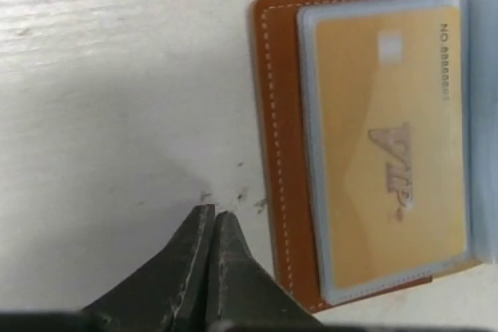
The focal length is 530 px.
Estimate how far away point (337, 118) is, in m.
0.162
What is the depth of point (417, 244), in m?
0.179
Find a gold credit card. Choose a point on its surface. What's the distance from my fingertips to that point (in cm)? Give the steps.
Where the fingertips would meet: pixel (214, 222), depth ~ 14.9 cm
Gold credit card: pixel (385, 68), depth ~ 16.4 cm
Forward = object depth - fingertip depth = 16.4 - 14.9 = 1.5 cm
Right of the fingertips ~ 5.3 cm
Down from the fingertips ~ -4.6 cm
Straight-line distance = sqrt(forward**2 + right**2 + down**2) = sqrt(1.5**2 + 5.3**2 + (-4.6)**2) = 7.2 cm
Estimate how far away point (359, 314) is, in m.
0.183
